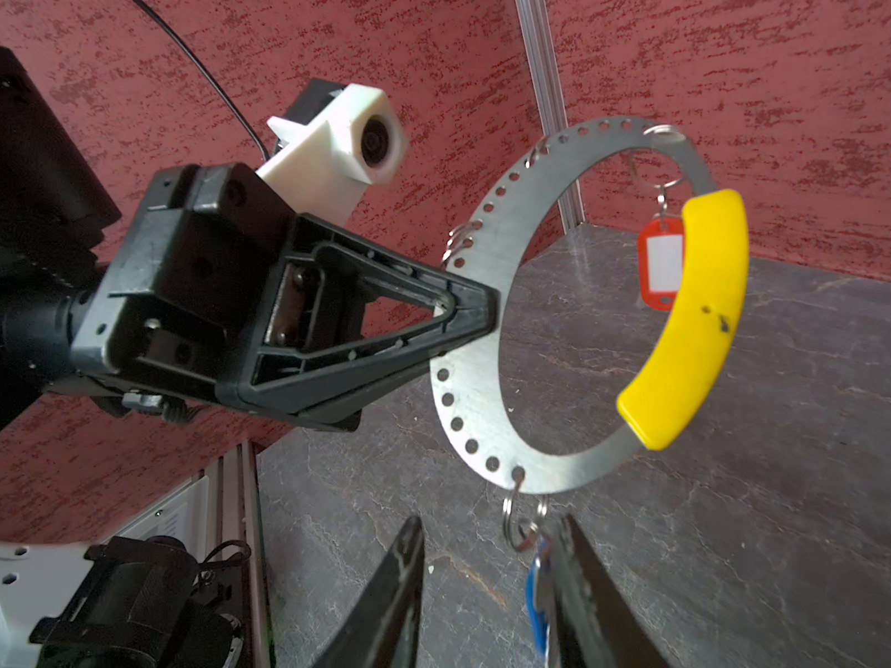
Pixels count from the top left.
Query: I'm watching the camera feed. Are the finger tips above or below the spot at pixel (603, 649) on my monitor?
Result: above
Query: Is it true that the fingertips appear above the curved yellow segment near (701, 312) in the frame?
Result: no
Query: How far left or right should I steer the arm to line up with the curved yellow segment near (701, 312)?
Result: 6.6 centimeters right
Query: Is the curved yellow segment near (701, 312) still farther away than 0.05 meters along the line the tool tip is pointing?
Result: no
